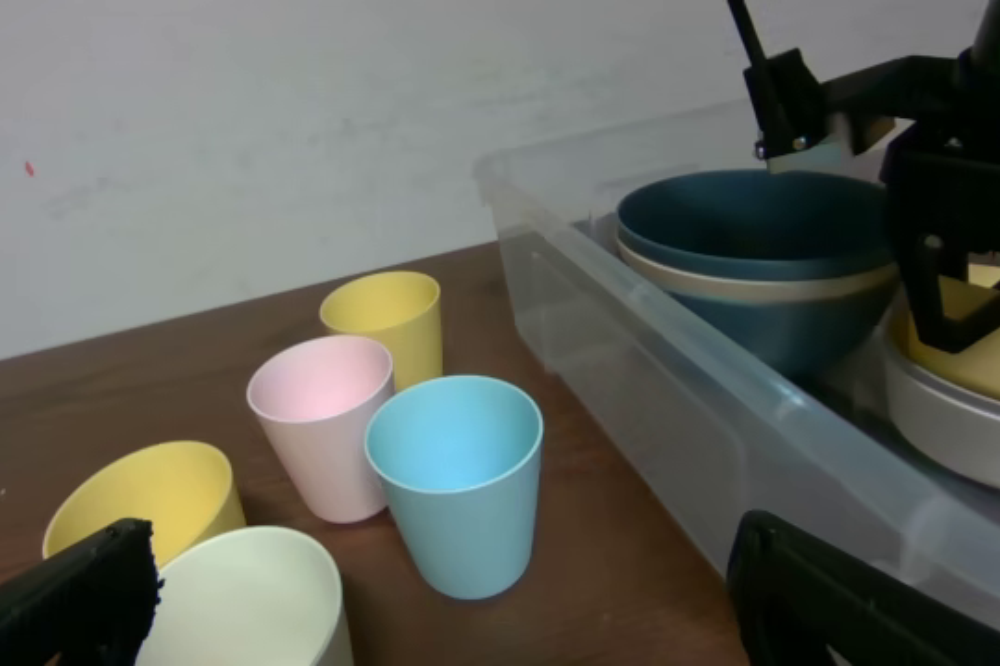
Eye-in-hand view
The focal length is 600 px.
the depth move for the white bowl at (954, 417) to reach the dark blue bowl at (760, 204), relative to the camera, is farther
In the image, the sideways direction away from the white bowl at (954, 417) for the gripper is left.
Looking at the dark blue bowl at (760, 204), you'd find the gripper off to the left in this shot.
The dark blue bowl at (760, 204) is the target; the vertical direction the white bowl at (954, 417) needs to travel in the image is up.
